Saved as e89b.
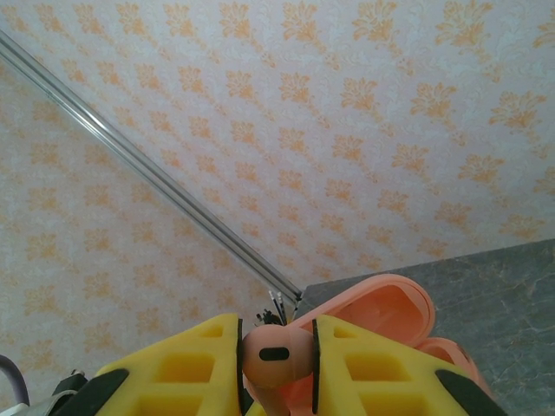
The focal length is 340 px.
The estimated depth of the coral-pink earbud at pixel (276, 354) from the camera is 3.3 inches.
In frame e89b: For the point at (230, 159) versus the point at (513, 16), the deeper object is the point at (230, 159).
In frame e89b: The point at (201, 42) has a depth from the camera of 19.9 inches.
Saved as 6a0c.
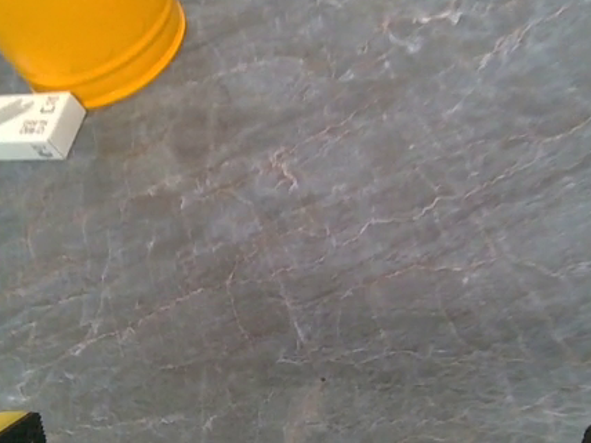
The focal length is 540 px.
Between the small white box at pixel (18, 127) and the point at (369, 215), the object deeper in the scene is the small white box at pixel (18, 127).
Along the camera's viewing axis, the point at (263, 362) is 7.4 inches out.
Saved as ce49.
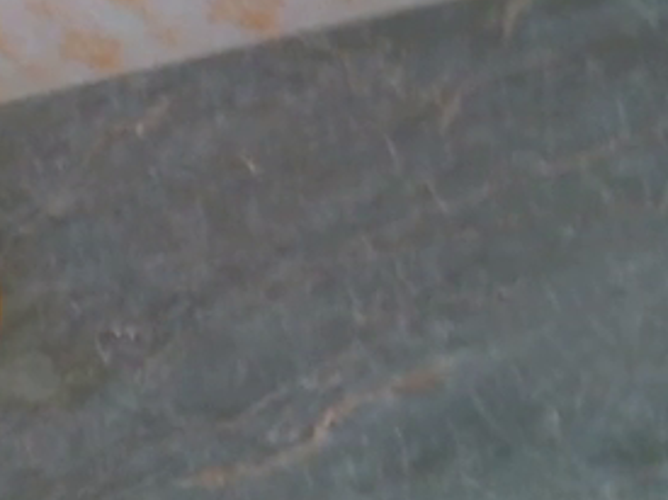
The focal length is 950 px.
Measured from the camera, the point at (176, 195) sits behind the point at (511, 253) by 5.2 inches.
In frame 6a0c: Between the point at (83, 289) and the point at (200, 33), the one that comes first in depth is the point at (83, 289).
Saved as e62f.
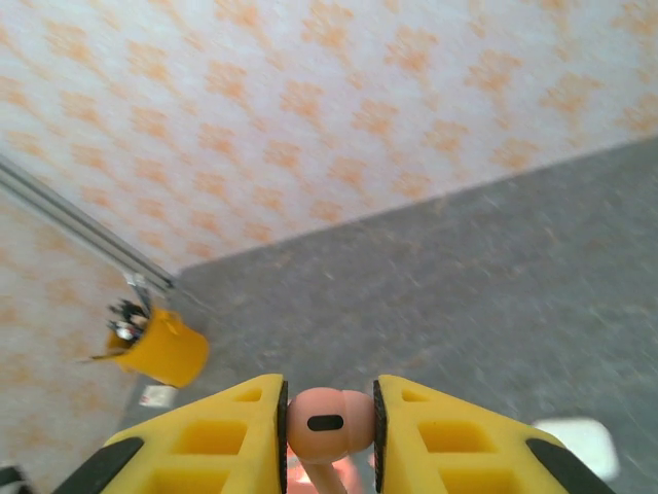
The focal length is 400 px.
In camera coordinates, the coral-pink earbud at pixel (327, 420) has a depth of 3.3 inches.
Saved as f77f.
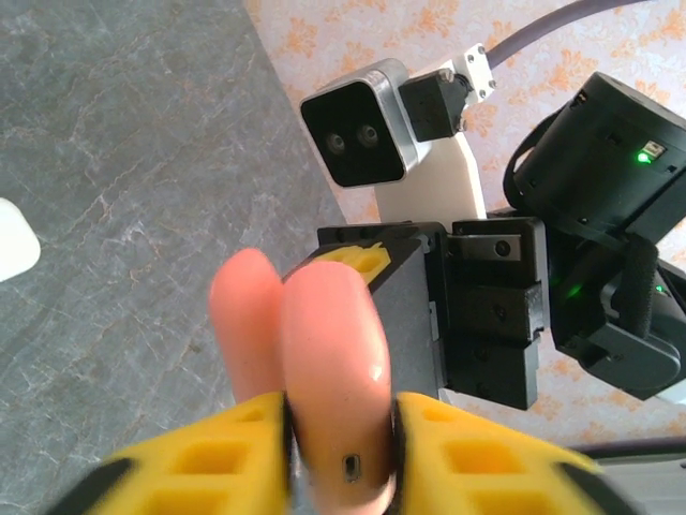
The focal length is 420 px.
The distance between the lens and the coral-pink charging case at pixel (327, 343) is 3.0 inches.
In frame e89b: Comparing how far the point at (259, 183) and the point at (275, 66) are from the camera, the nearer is the point at (275, 66).
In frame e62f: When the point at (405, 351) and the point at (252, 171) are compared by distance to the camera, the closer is the point at (405, 351).
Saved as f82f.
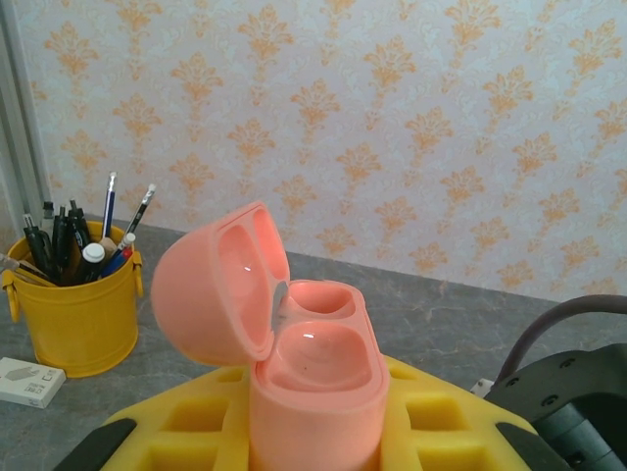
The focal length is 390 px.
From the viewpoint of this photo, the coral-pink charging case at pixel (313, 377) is 2.5 inches away.
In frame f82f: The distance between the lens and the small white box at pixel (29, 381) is 13.2 inches.
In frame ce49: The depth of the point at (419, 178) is 22.6 inches.
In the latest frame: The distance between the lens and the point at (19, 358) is 14.2 inches.
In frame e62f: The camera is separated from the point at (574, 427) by 13.4 inches.
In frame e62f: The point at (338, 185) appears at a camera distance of 23.8 inches.
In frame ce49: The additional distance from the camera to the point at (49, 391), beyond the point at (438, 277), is 3.9 inches.
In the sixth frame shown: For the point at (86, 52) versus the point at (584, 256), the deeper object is the point at (584, 256).
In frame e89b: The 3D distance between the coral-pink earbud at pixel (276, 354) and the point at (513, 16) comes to 16.4 inches.
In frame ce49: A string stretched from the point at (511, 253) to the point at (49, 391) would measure 12.9 inches.
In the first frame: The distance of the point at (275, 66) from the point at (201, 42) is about 4.8 inches.
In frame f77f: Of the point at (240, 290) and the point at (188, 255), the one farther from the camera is the point at (188, 255).
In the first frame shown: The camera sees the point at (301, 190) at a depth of 25.5 inches.
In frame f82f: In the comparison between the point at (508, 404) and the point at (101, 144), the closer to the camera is the point at (508, 404).
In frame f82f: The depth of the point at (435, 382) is 2.9 inches.
